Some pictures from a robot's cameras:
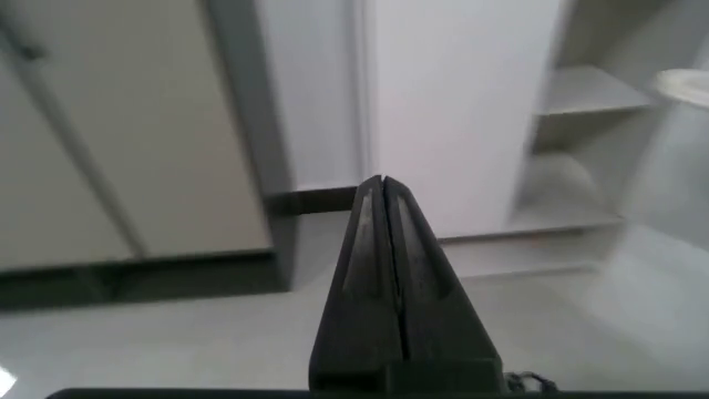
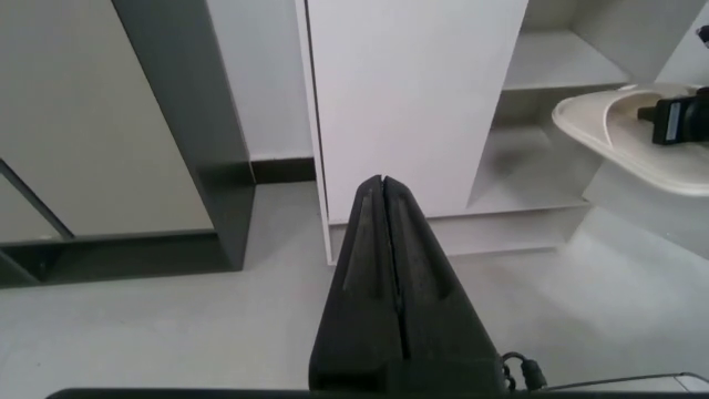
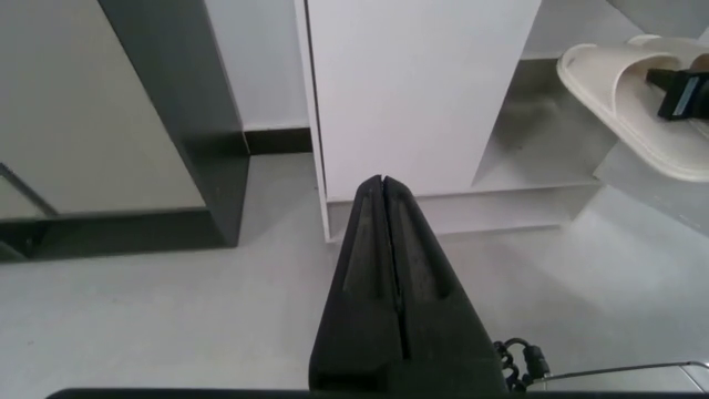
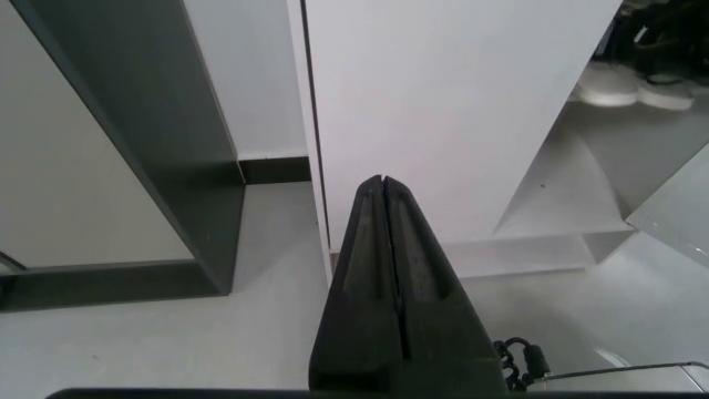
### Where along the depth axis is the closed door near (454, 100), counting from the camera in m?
0.316

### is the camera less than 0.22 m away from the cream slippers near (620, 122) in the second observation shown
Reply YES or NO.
NO

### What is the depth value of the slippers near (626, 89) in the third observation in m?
0.340

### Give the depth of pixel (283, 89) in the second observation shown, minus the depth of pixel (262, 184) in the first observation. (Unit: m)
0.121

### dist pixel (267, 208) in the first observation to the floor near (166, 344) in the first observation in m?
0.341

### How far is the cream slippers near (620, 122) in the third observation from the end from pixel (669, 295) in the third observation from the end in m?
0.504

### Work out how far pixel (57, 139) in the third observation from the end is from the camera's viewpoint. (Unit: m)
0.452

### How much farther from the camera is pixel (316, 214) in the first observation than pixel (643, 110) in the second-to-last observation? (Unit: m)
0.600

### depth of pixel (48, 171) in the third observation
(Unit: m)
0.482

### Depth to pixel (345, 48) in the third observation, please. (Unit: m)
0.376

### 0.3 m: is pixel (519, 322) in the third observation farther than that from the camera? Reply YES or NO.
YES

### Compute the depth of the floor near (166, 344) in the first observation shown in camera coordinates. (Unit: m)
0.684

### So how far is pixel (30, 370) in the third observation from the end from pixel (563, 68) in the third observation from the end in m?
0.970

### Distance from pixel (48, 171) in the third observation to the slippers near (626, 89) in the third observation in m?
0.687

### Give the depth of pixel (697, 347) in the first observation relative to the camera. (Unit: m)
0.620

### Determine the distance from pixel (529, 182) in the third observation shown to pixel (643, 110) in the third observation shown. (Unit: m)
0.275

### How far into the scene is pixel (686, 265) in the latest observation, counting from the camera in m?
0.653

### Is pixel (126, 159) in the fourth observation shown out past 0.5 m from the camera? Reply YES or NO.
NO

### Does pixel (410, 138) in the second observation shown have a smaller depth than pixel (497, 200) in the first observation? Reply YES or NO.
YES

